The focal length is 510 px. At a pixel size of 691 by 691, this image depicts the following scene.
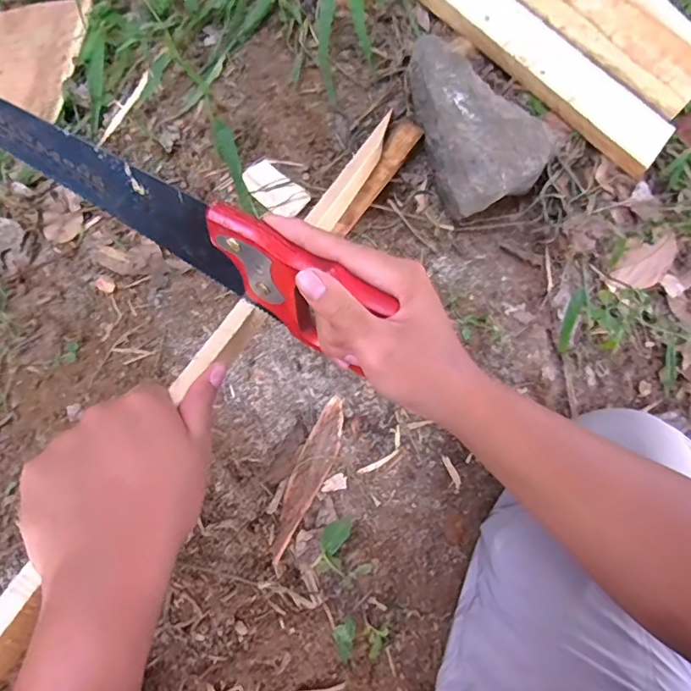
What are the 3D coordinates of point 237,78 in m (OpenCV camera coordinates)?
(-0.120, -0.296, 0.564)

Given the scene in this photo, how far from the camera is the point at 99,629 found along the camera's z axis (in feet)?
0.83

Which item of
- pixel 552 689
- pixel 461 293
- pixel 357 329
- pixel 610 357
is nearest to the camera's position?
pixel 357 329

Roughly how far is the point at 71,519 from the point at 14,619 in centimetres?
6.5

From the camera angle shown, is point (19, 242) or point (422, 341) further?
point (19, 242)

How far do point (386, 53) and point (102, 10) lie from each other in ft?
1.15

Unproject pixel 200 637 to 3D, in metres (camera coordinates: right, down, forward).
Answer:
(-0.122, 0.246, 0.428)

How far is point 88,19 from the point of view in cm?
61.6

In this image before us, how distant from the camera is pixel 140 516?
28.3cm

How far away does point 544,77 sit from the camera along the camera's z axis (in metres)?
0.53

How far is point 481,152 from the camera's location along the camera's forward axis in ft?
1.61

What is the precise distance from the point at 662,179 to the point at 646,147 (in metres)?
0.08

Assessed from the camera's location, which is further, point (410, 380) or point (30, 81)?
point (30, 81)

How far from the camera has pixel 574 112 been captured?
0.54m

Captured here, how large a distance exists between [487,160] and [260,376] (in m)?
0.30

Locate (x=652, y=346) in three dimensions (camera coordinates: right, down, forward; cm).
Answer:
(36.2, 0.1, 59.9)

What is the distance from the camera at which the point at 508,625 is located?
0.44 metres

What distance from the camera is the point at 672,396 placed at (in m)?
0.62

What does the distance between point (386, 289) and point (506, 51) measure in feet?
1.25

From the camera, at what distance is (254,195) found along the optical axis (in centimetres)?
52.8

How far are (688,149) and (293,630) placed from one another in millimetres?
641

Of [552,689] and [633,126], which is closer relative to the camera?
[552,689]

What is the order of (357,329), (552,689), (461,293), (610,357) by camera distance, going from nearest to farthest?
(357,329)
(552,689)
(461,293)
(610,357)
